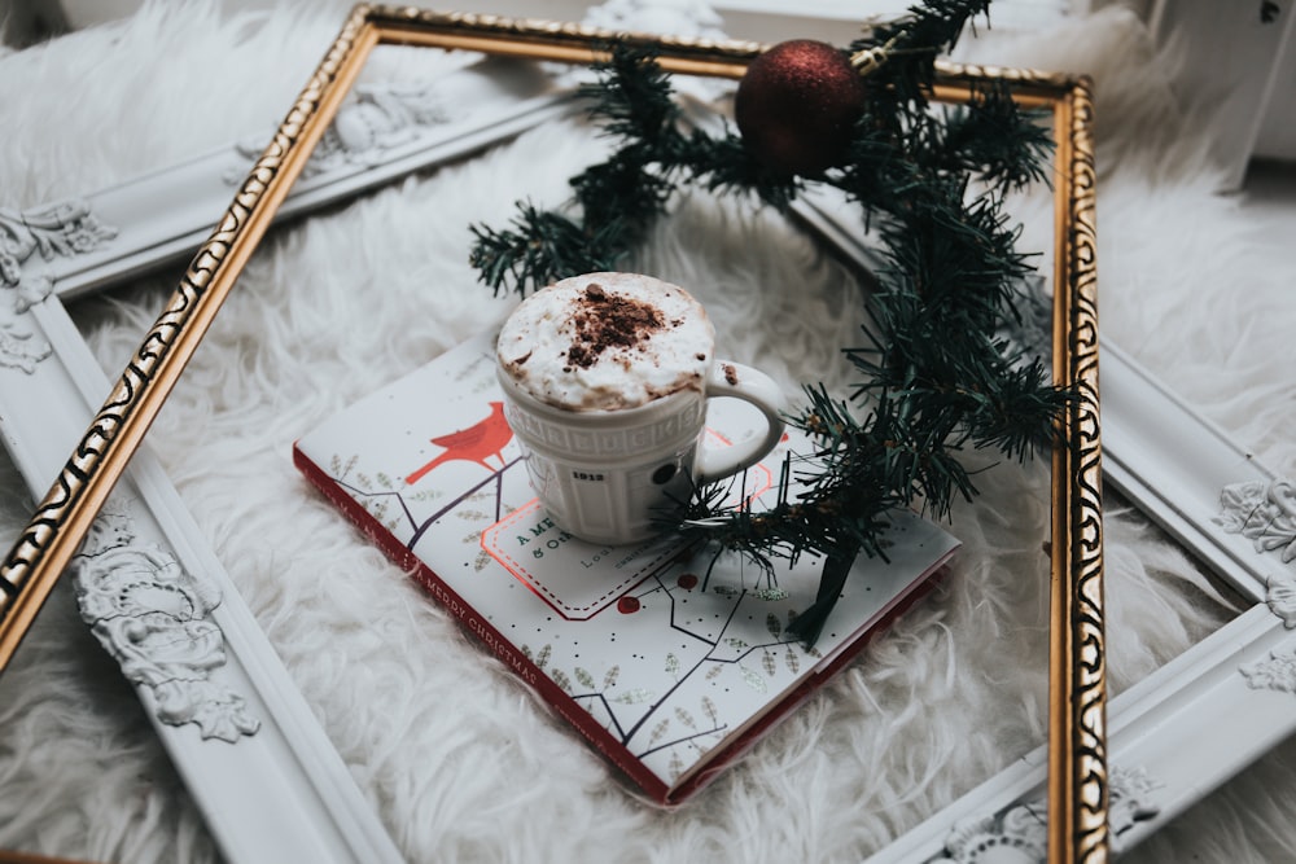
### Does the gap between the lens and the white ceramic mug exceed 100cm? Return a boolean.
False

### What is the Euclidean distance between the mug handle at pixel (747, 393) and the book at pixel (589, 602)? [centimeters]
11.6

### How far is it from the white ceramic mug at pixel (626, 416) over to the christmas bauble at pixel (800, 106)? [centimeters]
22.4

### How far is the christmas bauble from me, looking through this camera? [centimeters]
74.6

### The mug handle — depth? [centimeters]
63.9

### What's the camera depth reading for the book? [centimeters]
66.3

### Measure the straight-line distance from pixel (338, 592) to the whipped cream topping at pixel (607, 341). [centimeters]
17.6

